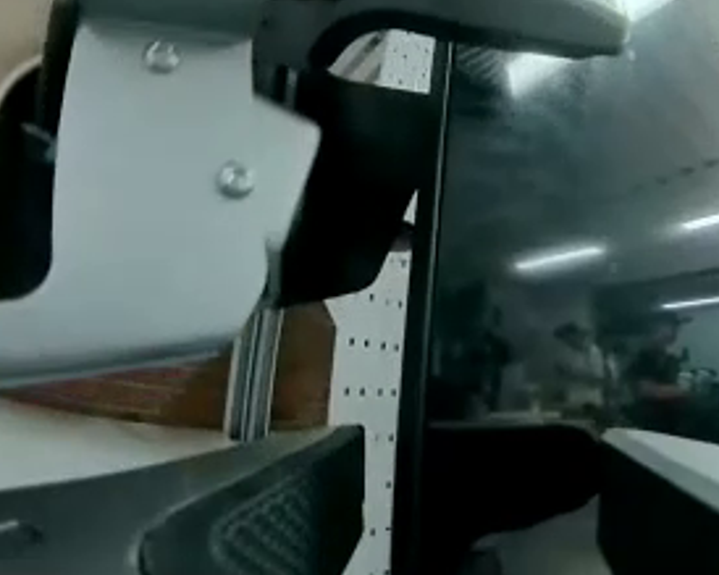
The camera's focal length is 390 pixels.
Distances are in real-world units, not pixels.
distance from the point at (140,439) to the point at (371,361)? A rough figure will do. Use a full sentence.
As the crow flies, the point at (140,439) to the point at (371,361) is 59 cm.
How far does the camera sit from the point at (143,413)? A rough figure will do. Use a full sentence.
From the lens, the point at (143,413) is about 94 cm away.
I'd like to know how much farther the point at (140,439) is than the point at (363,324) from where the camera is. A rough figure will do. Use a full sentence.
Along the depth axis, the point at (140,439) lies beyond the point at (363,324) by 29 cm.
Guess how far the point at (174,374) is from the lens. A rough figure will do. Use a full sentence.
In camera coordinates, the point at (174,374) has a depth of 99 cm.
Is the point at (371,361) nearer the camera than the point at (232,366), or is it the reverse? Use a full sentence.
Between the point at (232,366) and the point at (371,361), the nearer to the camera turns out to be the point at (371,361).
